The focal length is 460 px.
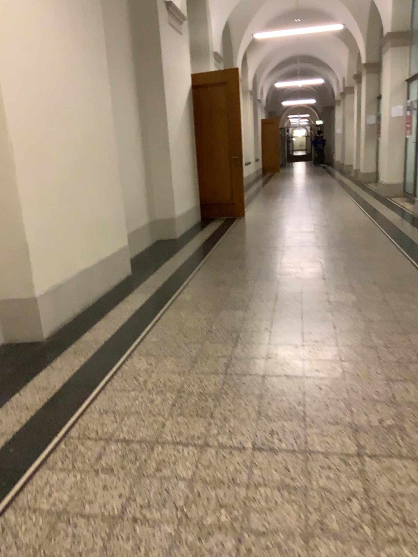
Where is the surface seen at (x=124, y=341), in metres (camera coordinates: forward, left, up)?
(2.99, 0.54, -0.45)

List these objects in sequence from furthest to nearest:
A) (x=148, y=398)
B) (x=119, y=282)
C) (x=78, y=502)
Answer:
(x=119, y=282)
(x=148, y=398)
(x=78, y=502)

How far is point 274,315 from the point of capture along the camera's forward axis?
3264 millimetres

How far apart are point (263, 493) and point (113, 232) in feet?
9.99

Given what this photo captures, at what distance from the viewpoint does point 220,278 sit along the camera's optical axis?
13.9ft

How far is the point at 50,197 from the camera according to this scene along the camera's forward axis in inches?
122

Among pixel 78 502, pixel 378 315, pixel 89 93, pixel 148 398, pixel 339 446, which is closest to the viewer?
pixel 78 502

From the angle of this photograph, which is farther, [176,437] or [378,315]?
[378,315]

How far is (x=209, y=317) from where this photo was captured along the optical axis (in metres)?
3.32

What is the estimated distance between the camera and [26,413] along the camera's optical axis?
2172 millimetres

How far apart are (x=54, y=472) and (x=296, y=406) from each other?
1053mm

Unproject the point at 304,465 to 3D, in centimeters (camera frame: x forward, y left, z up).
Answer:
(171, -36, -71)

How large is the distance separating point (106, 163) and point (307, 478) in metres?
3.19

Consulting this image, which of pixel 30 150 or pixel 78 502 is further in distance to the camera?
pixel 30 150

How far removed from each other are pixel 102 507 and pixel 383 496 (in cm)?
94

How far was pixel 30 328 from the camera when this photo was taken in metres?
3.04

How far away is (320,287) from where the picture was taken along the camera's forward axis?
3.79m

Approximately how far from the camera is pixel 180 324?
3.23 m

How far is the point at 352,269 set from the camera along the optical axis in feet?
13.8

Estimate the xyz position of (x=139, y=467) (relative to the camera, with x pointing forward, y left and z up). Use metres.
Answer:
(1.75, 0.26, -0.74)

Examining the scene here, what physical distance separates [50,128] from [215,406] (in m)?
2.14

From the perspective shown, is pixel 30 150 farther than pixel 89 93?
No

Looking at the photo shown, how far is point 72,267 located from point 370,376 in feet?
7.22
